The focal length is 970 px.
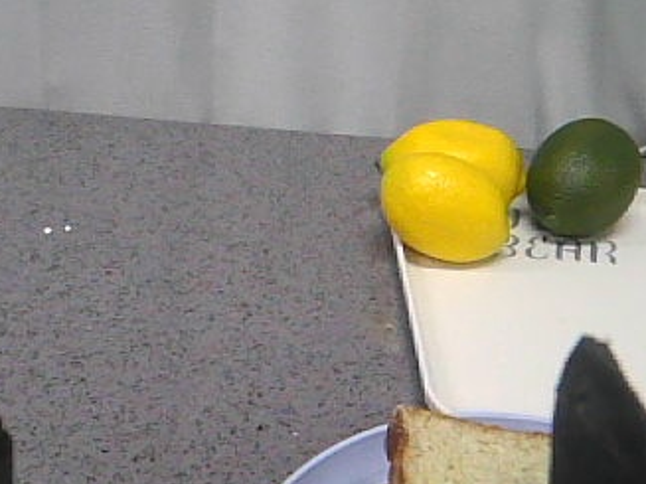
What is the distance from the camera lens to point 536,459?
0.34m

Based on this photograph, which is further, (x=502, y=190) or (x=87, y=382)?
(x=502, y=190)

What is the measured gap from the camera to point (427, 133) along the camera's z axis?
0.60 metres

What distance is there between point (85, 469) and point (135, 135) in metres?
0.35

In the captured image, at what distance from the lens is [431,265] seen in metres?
0.56

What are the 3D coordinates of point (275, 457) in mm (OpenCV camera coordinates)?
(-20, 92, 415)

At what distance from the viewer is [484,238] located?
0.55m

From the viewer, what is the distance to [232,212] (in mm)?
605

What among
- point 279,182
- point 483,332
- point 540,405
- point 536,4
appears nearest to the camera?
point 540,405

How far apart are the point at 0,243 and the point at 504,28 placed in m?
0.39

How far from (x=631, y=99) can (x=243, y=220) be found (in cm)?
32.4

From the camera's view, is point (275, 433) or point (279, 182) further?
point (279, 182)

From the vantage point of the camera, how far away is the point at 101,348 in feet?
1.54

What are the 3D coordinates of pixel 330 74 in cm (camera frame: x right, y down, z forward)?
(0.6, -12.5, 71.8)

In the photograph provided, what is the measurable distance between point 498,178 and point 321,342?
0.509 ft

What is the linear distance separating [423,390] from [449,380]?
0.56 inches

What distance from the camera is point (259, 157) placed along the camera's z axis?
683mm

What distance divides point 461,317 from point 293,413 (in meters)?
0.12

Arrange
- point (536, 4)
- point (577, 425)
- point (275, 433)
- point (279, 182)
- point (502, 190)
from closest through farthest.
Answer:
1. point (577, 425)
2. point (275, 433)
3. point (502, 190)
4. point (279, 182)
5. point (536, 4)

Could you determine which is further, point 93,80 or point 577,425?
point 93,80

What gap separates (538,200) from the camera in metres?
0.60

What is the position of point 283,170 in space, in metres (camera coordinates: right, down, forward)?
(-0.027, -0.049, 0.667)

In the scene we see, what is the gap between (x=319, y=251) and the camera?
57.3 cm
